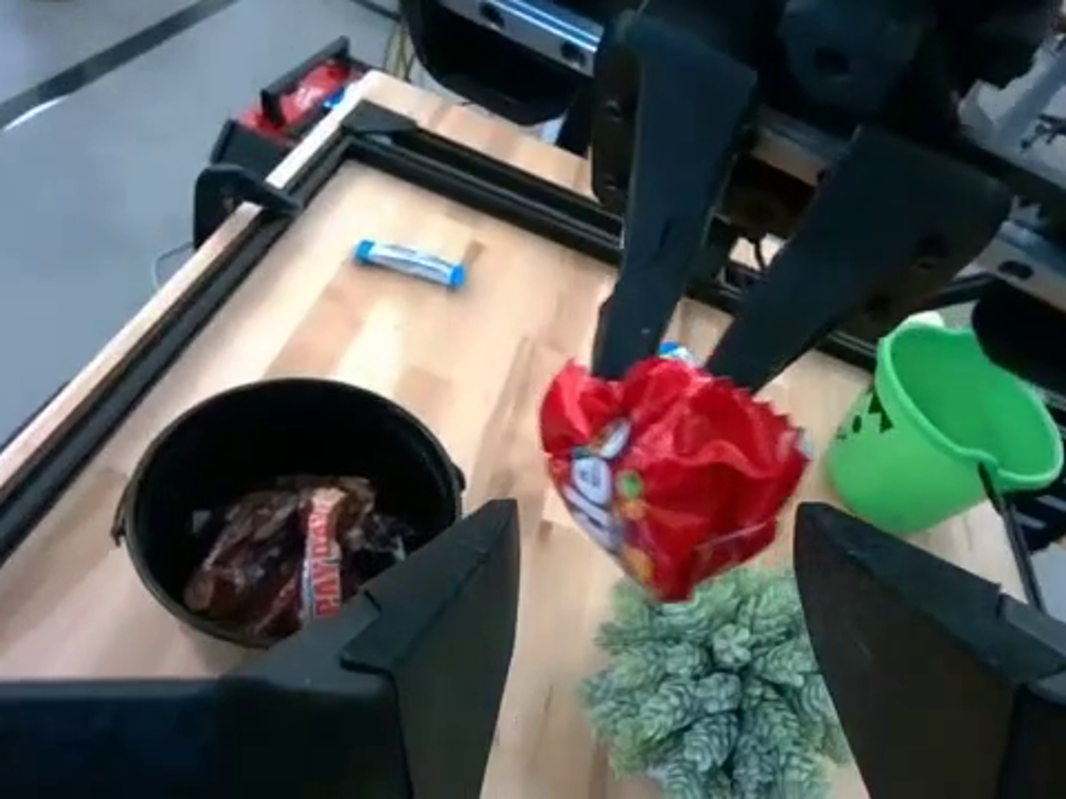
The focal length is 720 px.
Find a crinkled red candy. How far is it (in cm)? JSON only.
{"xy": [671, 471], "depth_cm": 11.7}
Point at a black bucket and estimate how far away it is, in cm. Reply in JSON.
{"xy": [289, 509], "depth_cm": 37.8}
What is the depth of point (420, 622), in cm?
6.7
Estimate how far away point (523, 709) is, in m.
0.426
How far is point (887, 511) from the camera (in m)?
0.603
